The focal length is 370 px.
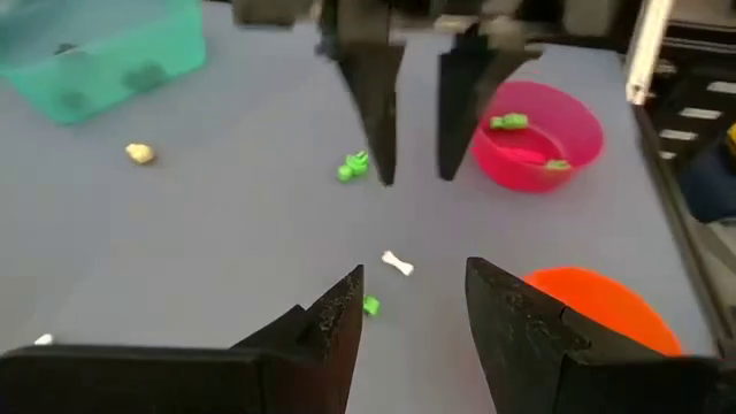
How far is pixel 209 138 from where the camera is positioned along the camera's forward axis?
1.195 ft

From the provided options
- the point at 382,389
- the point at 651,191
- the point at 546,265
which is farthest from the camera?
the point at 651,191

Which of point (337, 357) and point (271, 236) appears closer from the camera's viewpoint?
point (337, 357)

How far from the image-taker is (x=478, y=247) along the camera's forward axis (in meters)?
0.310

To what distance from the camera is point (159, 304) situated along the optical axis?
0.269 m

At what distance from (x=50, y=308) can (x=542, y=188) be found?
0.402 metres

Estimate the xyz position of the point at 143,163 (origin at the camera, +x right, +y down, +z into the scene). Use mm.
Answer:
(-211, -43, 342)

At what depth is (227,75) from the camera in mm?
420

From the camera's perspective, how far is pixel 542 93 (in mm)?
372

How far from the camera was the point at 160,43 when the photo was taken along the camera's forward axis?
0.380m

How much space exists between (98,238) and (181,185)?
0.075 meters

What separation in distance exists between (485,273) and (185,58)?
43.5 centimetres

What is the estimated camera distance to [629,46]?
472mm

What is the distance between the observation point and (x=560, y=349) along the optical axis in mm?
59

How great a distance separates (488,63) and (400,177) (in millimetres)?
175

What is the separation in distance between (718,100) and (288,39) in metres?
0.594

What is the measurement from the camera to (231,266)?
11.36 inches

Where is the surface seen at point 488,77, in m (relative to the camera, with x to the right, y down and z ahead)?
(0.058, -0.066, 0.185)

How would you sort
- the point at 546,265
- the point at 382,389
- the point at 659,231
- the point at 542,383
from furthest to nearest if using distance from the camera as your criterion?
the point at 659,231, the point at 546,265, the point at 382,389, the point at 542,383

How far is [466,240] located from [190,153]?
0.267 m

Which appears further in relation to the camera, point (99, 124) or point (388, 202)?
point (99, 124)

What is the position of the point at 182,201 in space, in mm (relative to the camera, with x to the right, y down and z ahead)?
(-163, -8, 320)

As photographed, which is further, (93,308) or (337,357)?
(93,308)
